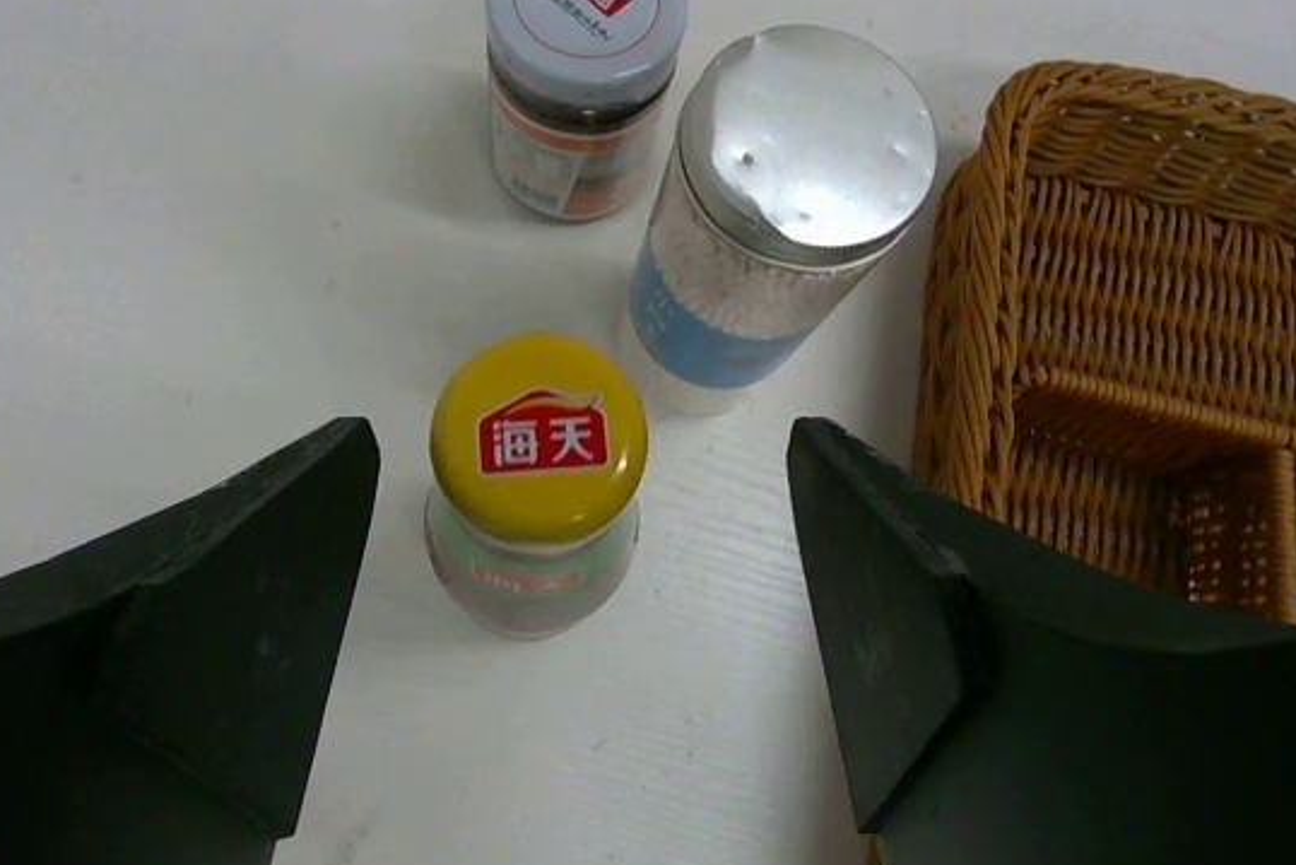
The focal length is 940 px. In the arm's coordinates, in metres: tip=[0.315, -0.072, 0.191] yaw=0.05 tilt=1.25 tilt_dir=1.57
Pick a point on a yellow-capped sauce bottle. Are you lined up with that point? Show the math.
Yellow-capped sauce bottle: at (535, 480)
Going straight down, the gripper lands at: (566, 471)
Error right in the image ≈ -0.005 m
Error up in the image ≈ -0.002 m
Image right, in the arm's axes = (cos(yaw), sin(yaw)) = (cos(0.05), sin(0.05)) = (0.999, 0.050)
Image up, in the arm's axes = (-sin(yaw), cos(yaw)) = (-0.050, 0.999)
Move = error right * image right + error up * image up = -0.005 * (0.999, 0.050) + (-0.002) * (-0.050, 0.999) = (-0.005, -0.002) m
Target = tip + move = (0.315, -0.072) + (-0.005, -0.002) = (0.310, -0.074) m
Distance to move = sqrt((-0.005)^2 + (-0.002)^2) = 0.005 m
Lined up (within 0.02 m)? 0.005 < 0.02, so yes
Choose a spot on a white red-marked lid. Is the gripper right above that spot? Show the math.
White red-marked lid: at (584, 66)
Going straight down, the gripper lands at: (566, 471)
Error right in the image ≈ 0.009 m
Error up in the image ≈ 0.134 m
Image right, in the arm's axes = (cos(yaw), sin(yaw)) = (cos(0.05), sin(0.05)) = (0.999, 0.050)
Image up, in the arm's axes = (-sin(yaw), cos(yaw)) = (-0.050, 0.999)
Move = error right * image right + error up * image up = 0.009 * (0.999, 0.050) + 0.134 * (-0.050, 0.999) = (0.002, 0.134) m
Target = tip + move = (0.315, -0.072) + (0.002, 0.134) = (0.317, 0.062) m
Distance to move = sqrt(0.002^2 + 0.134^2) = 0.134 m
Lined up (within 0.02 m)? 0.134 >= 0.02, so no
